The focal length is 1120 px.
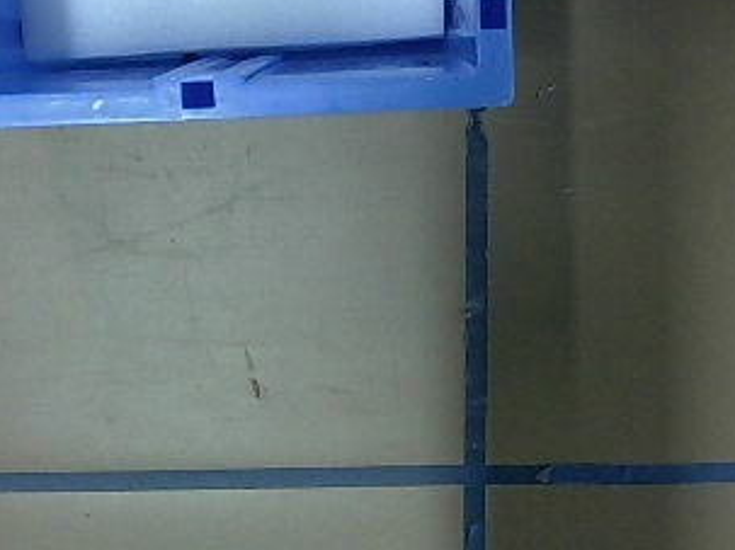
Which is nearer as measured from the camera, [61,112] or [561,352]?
[61,112]

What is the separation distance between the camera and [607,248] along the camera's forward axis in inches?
19.88

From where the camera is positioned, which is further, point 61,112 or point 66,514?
point 66,514

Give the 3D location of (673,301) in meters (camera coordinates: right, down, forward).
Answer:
(0.139, 0.012, 0.510)

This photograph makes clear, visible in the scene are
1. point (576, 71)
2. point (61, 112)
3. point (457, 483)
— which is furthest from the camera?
point (457, 483)

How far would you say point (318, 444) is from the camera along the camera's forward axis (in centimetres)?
53.0

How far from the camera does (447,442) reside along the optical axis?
1.733 ft

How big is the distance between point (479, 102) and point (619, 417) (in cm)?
22.4

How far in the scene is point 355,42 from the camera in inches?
17.82

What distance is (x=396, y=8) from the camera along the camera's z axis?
17.67 inches

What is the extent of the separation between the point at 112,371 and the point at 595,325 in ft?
0.732

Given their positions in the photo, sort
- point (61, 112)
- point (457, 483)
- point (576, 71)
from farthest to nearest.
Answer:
point (457, 483), point (576, 71), point (61, 112)

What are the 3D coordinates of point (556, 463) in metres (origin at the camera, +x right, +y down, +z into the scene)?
(0.089, 0.089, 0.530)

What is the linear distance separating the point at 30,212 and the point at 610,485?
0.971 ft

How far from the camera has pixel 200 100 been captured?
0.353 m

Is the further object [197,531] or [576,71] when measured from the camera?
[197,531]

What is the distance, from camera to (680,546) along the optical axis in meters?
0.538

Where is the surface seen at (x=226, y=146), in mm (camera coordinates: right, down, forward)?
(-62, -57, 498)

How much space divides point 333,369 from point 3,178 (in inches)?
6.75

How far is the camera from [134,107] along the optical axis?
13.91 inches

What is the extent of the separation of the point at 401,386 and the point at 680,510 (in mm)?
146

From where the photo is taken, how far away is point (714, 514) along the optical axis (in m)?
0.534

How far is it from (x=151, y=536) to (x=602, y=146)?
280 millimetres
